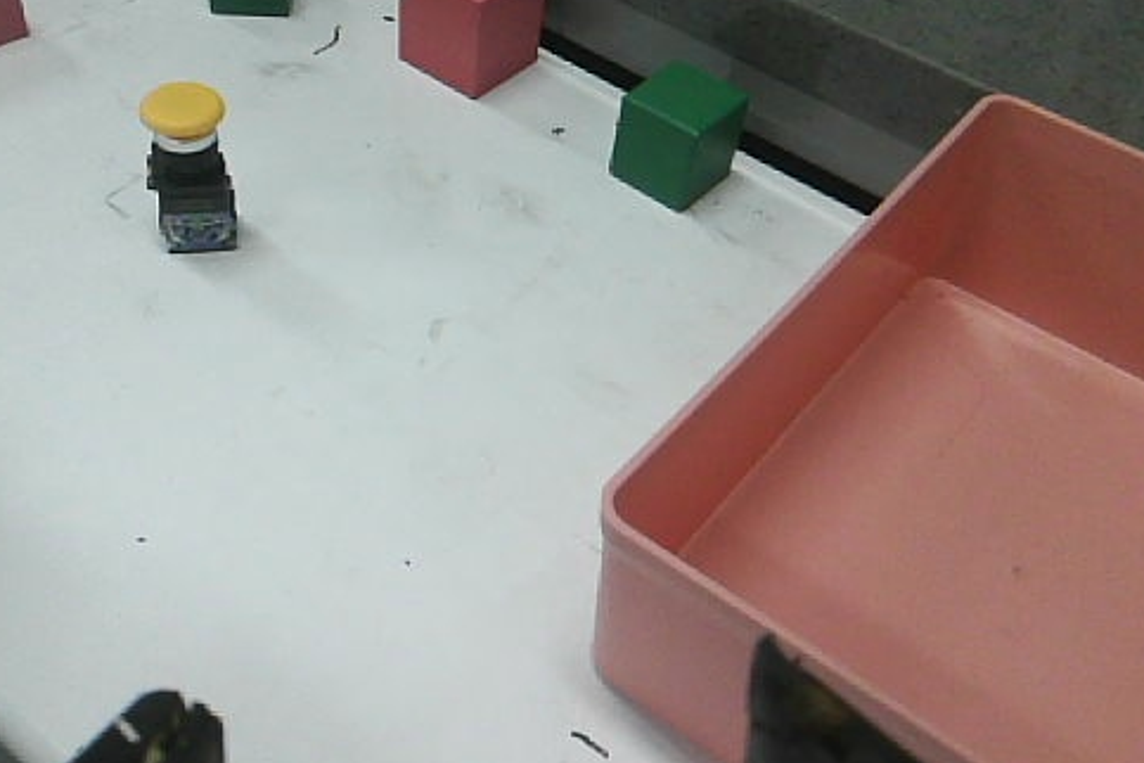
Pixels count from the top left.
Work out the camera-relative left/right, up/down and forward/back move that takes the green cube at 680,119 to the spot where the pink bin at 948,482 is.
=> right: 9.9cm, down: 18.0cm, back: 8.3cm
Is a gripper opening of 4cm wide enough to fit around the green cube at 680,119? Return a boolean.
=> false
